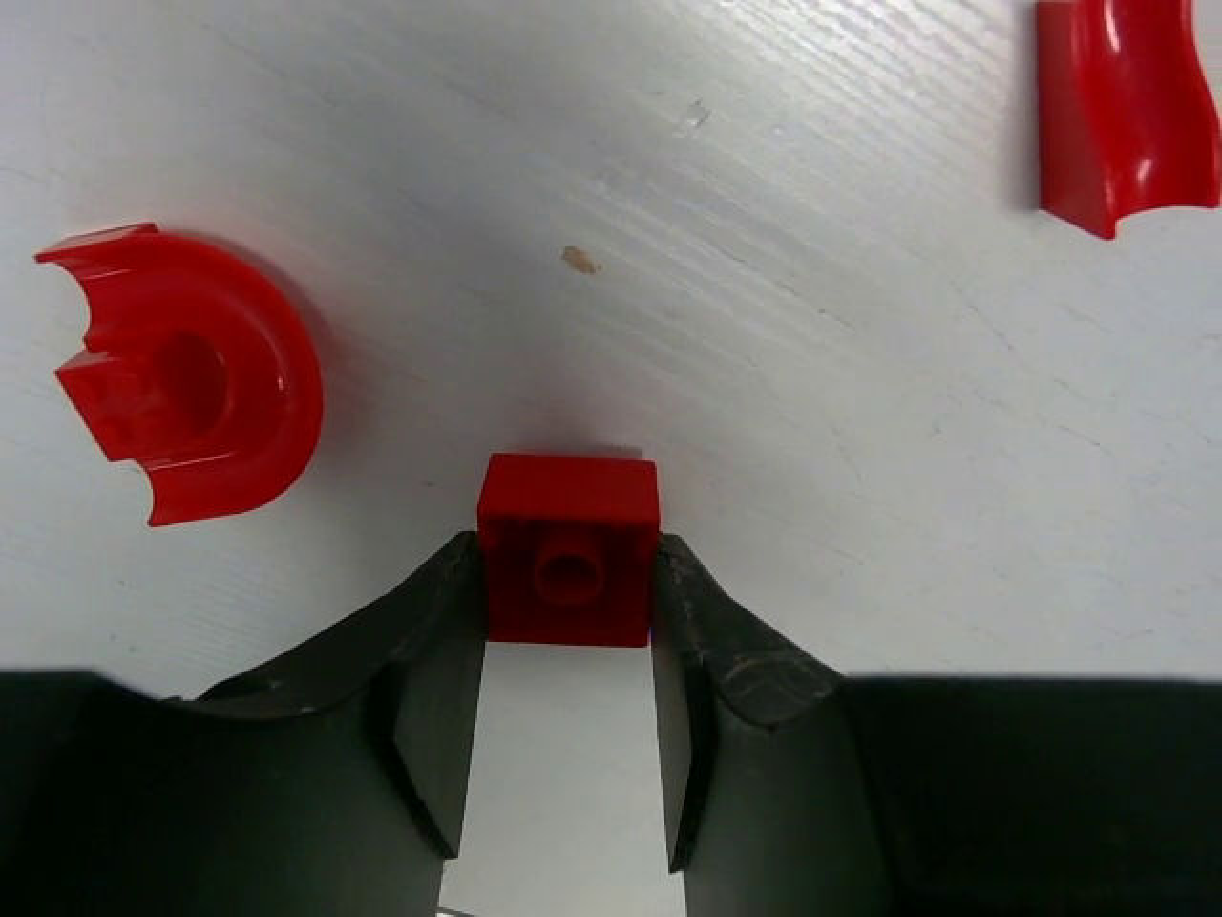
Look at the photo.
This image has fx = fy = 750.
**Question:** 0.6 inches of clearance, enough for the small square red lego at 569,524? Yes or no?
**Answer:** no

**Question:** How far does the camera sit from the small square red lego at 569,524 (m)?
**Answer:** Looks like 0.130 meters.

